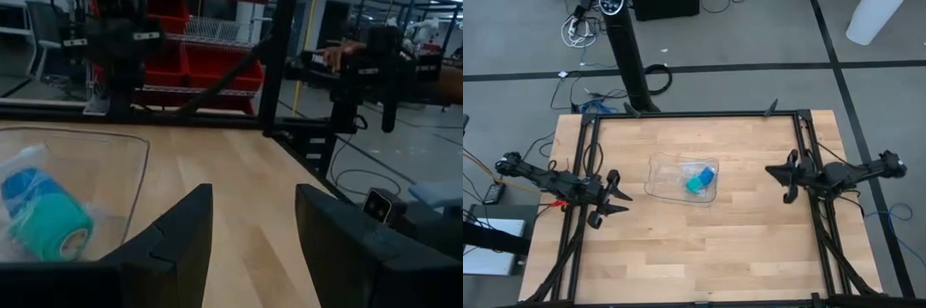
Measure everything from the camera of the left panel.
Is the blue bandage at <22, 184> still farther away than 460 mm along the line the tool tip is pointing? No
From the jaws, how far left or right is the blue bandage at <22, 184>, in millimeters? 220 mm to the left
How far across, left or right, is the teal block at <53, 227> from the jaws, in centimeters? 17.4 cm to the left
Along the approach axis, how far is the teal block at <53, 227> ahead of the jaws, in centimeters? Approximately 15.3 cm
